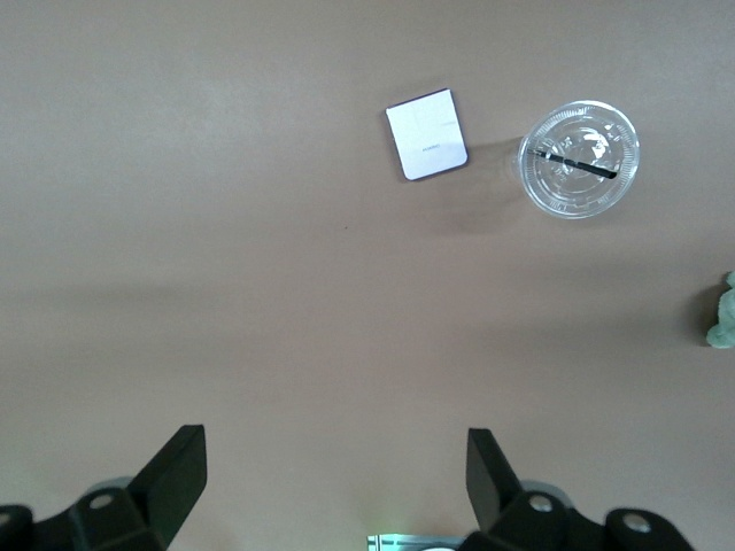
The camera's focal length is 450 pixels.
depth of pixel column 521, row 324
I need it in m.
Roughly 0.558 meters.
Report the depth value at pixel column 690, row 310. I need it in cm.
Roughly 53.4 centimeters.
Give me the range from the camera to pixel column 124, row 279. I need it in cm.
Roughly 59.5 centimeters.
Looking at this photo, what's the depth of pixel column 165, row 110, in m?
Roughly 0.536 meters.
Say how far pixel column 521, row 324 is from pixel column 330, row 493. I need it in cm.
Roughly 37.0 centimeters.
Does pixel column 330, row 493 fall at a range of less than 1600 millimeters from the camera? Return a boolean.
True
